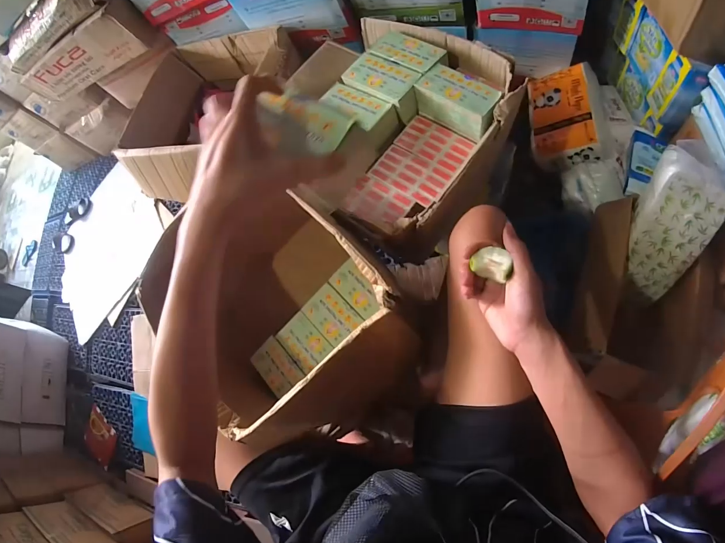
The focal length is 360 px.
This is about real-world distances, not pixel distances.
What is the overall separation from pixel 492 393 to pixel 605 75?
1.19m

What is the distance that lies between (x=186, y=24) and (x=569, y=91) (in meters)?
1.12

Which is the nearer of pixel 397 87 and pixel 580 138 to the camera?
pixel 397 87

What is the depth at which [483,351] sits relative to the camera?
0.41 meters

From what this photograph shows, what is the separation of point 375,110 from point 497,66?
0.24 meters

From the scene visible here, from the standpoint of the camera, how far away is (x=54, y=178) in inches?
75.76

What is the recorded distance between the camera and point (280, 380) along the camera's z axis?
0.64 metres

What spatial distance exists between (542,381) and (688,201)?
0.50 meters

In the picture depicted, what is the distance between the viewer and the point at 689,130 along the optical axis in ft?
1.85

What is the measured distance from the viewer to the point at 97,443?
1068 mm

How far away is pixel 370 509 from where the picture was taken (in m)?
0.34

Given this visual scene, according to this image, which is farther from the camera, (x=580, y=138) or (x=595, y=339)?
(x=580, y=138)

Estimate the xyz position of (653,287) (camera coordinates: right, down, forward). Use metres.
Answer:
(0.662, 0.038, 0.623)

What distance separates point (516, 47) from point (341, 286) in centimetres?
81.2

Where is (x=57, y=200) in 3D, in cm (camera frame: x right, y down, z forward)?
(-190.7, -43.4, 160.2)

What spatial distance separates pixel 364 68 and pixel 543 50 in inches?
23.33

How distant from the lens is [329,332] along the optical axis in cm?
62.8

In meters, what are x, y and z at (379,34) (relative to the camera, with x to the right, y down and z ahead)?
(0.030, -0.490, 0.626)

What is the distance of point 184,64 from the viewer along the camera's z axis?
2.953 ft

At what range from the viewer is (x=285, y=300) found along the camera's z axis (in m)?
0.78
